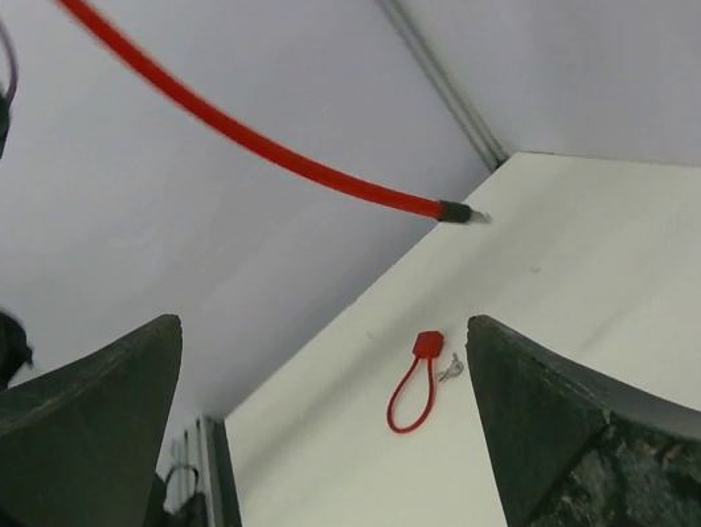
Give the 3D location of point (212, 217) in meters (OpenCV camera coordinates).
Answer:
(-0.232, -0.077, 0.859)

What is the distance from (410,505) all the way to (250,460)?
31.2cm

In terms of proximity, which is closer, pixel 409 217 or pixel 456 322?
pixel 456 322

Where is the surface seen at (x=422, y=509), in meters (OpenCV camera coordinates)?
(0.069, 0.237, 0.502)

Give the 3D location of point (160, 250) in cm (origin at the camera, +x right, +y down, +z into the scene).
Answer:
(-31.6, -2.1, 84.6)

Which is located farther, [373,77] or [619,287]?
[373,77]

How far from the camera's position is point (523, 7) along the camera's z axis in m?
0.636

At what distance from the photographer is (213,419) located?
95.4 cm

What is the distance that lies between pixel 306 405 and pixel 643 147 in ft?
1.859

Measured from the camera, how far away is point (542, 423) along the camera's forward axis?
9.8cm

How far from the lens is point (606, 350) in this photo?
0.506m

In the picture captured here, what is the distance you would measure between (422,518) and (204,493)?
15.28 inches

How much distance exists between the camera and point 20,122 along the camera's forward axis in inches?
29.00

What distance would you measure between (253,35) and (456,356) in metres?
0.576

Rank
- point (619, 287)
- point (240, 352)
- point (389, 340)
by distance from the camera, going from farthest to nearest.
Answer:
point (240, 352)
point (389, 340)
point (619, 287)

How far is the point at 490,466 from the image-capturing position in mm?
490

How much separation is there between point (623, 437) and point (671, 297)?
0.508 metres

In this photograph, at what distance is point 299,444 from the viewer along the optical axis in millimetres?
698

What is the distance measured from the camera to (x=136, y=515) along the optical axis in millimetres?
112

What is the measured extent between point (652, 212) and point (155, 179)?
0.696 metres

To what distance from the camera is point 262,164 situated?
86.2 centimetres

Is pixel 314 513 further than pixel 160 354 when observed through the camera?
Yes

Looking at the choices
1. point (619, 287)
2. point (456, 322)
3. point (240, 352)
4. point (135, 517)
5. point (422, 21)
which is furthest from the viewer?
point (240, 352)
